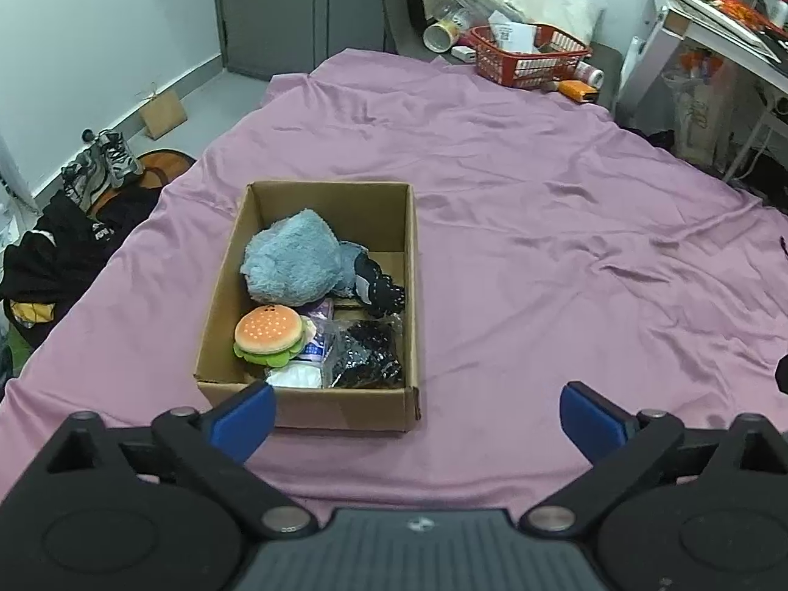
| the fluffy blue-grey plush @ 293,263 real width | 7.3 centimeters. |
| d(the brown cardboard box @ 374,216, the wrinkled mauve sheet @ 577,254) | 21.8 centimeters. |
| distant one of the wrinkled mauve sheet, the fluffy blue-grey plush @ 293,263 | The wrinkled mauve sheet. |
